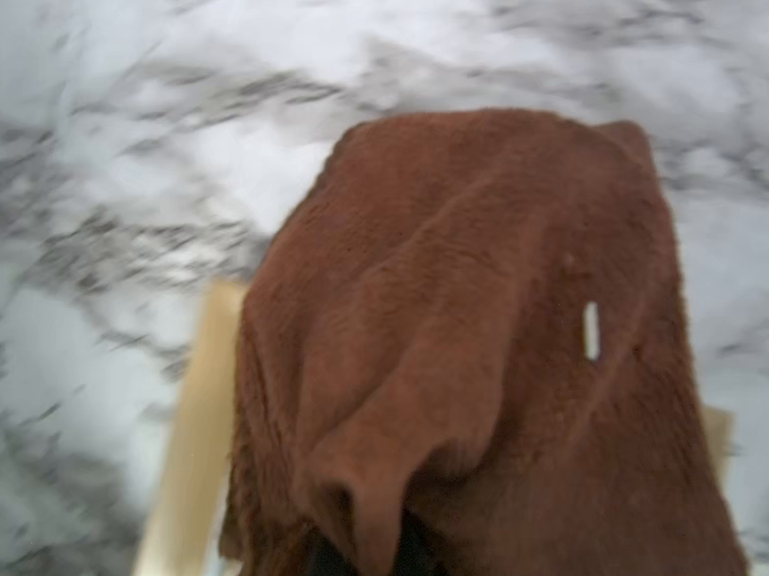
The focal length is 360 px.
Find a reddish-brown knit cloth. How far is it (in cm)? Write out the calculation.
Pixel: (390, 266)
Edges: (237, 362), (691, 362)
Span in the image = 691 - 237 = 454 px
True span ≈ 12.4 cm
Depth = focal length × true span / span in the image = 360 × 12.4 / 454 = 9.8 cm
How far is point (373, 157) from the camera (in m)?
0.103
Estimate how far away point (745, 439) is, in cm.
11.0
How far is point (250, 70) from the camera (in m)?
0.118
